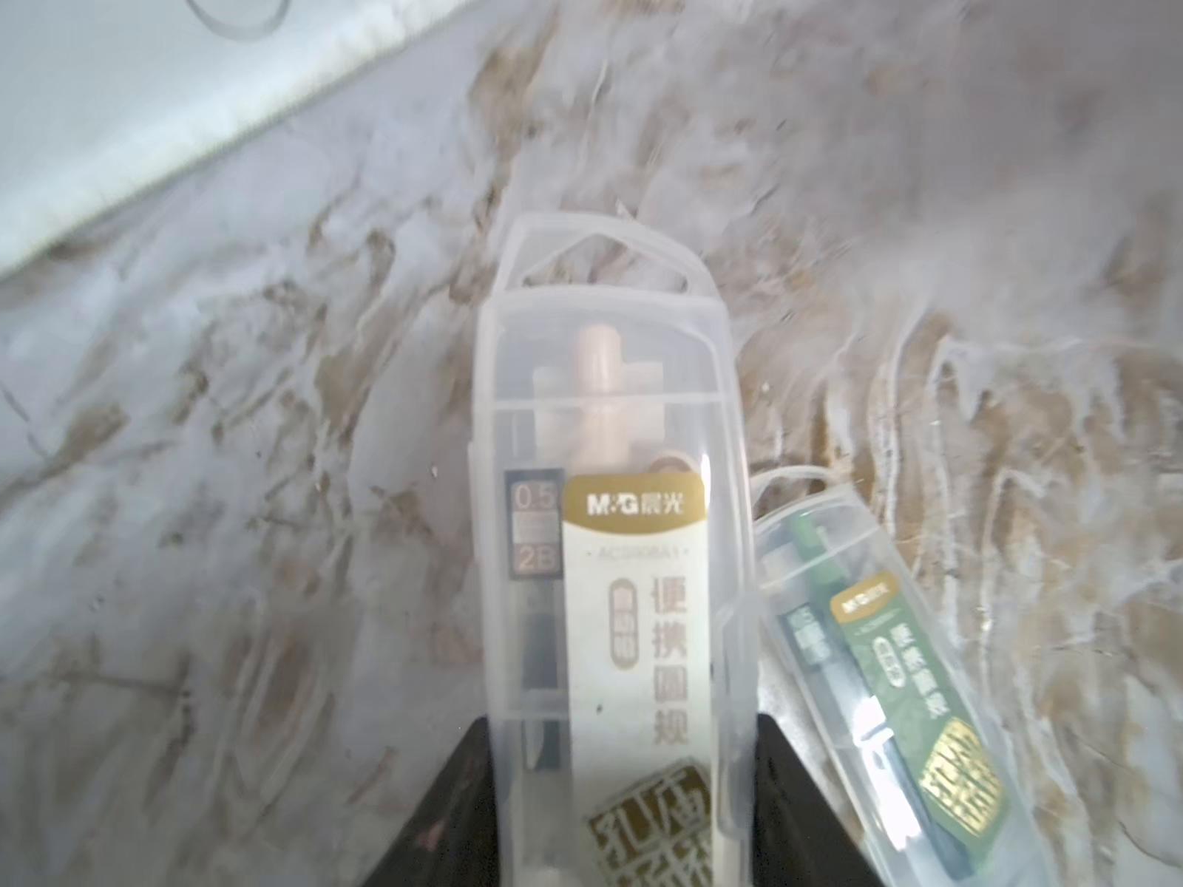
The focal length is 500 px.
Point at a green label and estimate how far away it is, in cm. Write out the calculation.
Position in the image: (927, 715)
Endpoints: (894, 733), (961, 700)
Size in the image = sqrt((961 - 894)^2 + (733 - 700)^2) = 75 px
Actual size: about 2.2 cm
Depth = focal length * actual size / size in the image = 500 * 2.2 / 75 = 14.7 cm
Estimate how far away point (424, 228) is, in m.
0.178
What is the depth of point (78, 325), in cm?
16.3
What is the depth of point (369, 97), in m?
0.187
